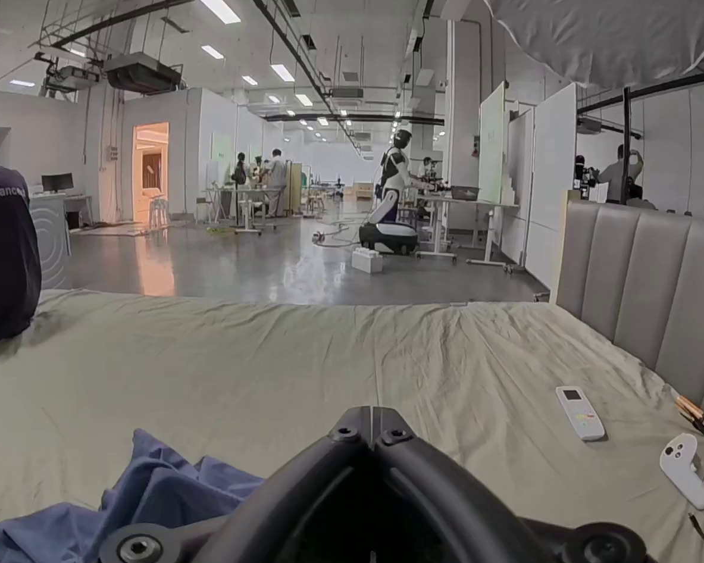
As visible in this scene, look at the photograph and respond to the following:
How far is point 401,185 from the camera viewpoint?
155.07 inches

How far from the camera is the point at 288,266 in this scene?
3524 mm

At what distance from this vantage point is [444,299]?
2.557 m

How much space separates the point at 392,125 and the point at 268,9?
3.535 m

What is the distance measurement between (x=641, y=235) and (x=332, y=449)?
0.845m

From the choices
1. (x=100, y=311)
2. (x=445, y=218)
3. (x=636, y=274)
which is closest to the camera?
(x=636, y=274)

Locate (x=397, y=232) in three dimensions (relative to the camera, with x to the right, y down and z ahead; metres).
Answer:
(0.534, -0.575, 3.953)

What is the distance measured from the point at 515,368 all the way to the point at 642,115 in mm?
9230

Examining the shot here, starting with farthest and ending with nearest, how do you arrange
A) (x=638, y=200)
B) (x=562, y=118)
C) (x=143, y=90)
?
(x=143, y=90), (x=638, y=200), (x=562, y=118)

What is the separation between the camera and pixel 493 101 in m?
3.607

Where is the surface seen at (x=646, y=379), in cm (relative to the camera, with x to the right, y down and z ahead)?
(61.1, 21.7, 50.8)

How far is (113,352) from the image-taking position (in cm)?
65.0

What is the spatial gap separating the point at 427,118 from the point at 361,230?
399.7 centimetres

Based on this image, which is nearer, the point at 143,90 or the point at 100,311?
the point at 100,311

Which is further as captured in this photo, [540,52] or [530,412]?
[540,52]

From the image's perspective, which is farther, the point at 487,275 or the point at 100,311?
the point at 487,275

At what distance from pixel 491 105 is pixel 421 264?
2.293 m

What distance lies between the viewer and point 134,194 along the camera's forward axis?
6513 millimetres

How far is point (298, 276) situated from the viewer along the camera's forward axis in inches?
126.79

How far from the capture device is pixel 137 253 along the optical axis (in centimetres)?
407.8

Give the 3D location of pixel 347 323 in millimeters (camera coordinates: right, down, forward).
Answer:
(-11, 110, 884)

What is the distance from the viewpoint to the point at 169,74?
5.706m

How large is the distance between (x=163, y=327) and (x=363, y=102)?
7526mm
